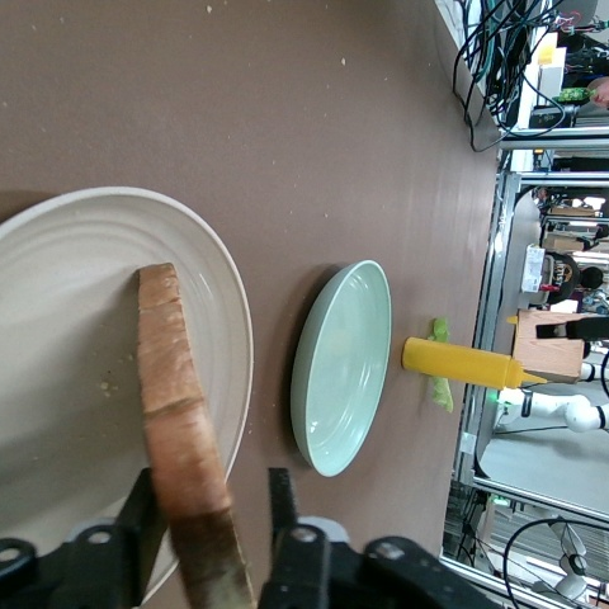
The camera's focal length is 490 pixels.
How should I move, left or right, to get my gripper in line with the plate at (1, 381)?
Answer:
left
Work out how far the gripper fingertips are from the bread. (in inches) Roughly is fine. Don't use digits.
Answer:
one inch
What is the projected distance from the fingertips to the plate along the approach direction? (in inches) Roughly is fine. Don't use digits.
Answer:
one inch
